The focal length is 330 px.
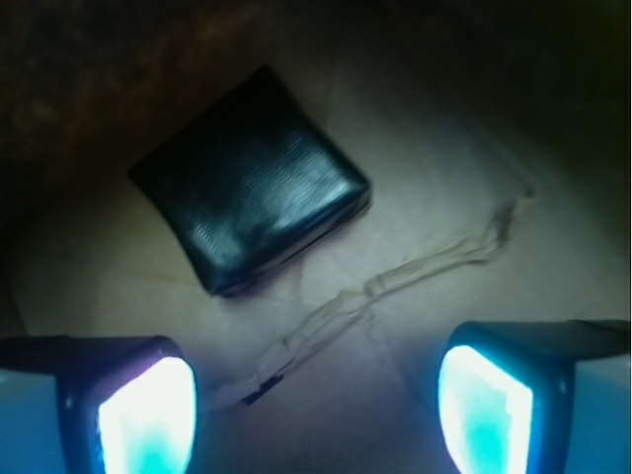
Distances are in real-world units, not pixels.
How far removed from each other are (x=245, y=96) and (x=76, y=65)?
0.054 meters

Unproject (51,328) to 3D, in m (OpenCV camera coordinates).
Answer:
(-0.077, 0.027, 0.096)

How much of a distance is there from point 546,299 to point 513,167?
0.127 feet

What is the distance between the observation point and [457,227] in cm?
9.1

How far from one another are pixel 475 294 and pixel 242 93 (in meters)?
0.082

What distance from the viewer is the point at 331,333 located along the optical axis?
90mm

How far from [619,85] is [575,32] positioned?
0.69 inches

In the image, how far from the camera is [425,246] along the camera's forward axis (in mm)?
91

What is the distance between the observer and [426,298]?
3.55 inches

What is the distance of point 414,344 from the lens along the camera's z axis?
89mm

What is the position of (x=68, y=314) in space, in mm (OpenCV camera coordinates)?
(-71, 22, 96)

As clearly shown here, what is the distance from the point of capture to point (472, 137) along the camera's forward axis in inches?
3.69

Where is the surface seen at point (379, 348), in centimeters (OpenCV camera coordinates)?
(2.2, 2.9, 9.0)

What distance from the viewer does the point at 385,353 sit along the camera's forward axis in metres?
0.089

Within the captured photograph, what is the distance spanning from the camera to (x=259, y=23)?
102 mm

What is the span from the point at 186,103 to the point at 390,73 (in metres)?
0.065

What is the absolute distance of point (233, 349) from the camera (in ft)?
0.301

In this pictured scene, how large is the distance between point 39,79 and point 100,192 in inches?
1.41
